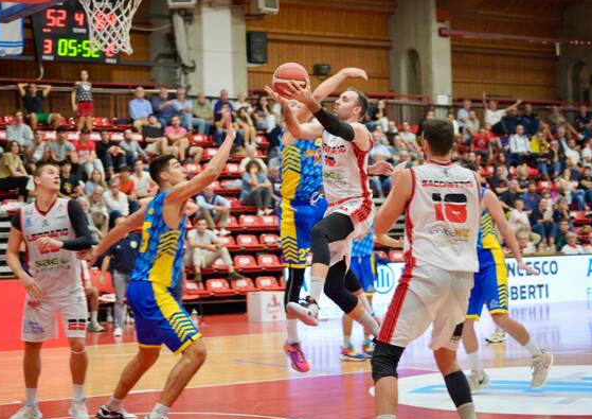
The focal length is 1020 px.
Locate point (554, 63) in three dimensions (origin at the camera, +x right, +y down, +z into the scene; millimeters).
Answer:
(8315, -4703, 32768)

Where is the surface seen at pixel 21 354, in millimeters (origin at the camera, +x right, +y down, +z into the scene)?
(-3488, 1845, 12959)

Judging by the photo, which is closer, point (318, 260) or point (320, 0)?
point (318, 260)

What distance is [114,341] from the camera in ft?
46.1

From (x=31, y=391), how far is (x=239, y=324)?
30.0 ft

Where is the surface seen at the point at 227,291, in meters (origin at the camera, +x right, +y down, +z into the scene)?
(-1.24, 1.47, 18.35)

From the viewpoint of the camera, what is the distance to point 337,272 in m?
8.36

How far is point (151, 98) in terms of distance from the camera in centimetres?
2282

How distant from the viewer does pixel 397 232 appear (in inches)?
904

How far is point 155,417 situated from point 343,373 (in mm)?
3436

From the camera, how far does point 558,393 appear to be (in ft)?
26.4

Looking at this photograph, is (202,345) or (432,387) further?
(432,387)

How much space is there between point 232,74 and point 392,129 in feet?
13.4

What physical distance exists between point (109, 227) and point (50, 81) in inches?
245

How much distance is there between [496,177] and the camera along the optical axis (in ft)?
77.7

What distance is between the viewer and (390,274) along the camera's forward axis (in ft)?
59.8

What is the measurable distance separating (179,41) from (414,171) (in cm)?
1863

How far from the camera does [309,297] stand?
25.2ft

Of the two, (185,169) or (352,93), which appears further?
(185,169)

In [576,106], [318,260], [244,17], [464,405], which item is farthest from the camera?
[576,106]

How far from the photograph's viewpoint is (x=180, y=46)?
23.8 metres

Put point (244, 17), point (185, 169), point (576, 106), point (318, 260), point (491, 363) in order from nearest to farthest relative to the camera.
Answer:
point (318, 260), point (491, 363), point (185, 169), point (244, 17), point (576, 106)

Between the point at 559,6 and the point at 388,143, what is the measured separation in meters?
12.1
